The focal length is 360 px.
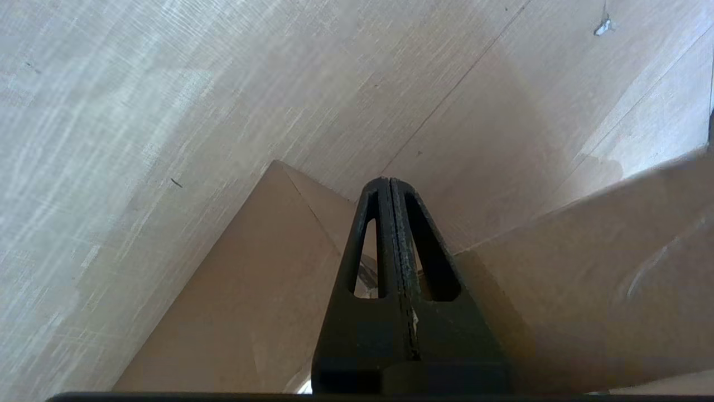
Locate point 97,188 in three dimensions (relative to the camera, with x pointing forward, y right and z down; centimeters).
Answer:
(19.8, -14.3, -1.0)

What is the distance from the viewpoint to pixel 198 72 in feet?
0.64

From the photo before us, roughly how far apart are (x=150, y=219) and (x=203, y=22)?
0.380ft

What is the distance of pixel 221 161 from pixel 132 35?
0.08 meters

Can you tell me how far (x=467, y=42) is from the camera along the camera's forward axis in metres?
0.26

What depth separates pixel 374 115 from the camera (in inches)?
10.08

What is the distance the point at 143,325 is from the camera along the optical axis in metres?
0.24

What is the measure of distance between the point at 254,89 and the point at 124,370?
0.21 m

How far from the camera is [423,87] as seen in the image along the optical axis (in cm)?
25.9

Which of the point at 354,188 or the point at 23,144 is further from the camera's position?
the point at 354,188

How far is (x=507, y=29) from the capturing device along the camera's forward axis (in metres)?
0.25

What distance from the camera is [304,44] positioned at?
0.711ft

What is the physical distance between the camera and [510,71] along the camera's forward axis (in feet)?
0.87

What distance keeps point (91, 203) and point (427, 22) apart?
23.6 cm

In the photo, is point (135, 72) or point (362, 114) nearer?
point (135, 72)

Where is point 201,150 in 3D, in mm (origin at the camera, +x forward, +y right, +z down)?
(212, -91, -32)

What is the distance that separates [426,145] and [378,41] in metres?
0.08

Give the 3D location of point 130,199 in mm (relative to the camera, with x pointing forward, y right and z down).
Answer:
(207, -130, -4)

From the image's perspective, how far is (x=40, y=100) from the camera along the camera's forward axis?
0.17m

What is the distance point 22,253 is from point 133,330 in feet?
0.26
